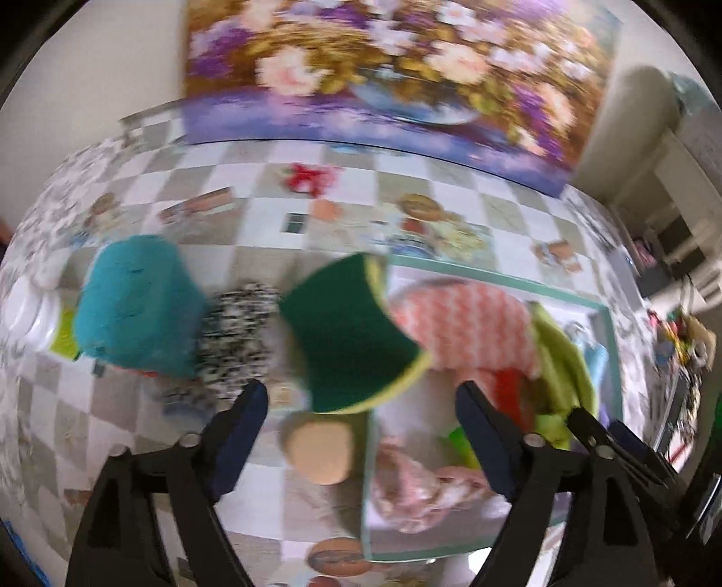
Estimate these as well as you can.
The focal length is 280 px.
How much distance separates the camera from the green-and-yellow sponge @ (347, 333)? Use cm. 16.5
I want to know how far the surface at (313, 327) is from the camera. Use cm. 17.5
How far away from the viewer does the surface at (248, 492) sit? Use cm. 16.0
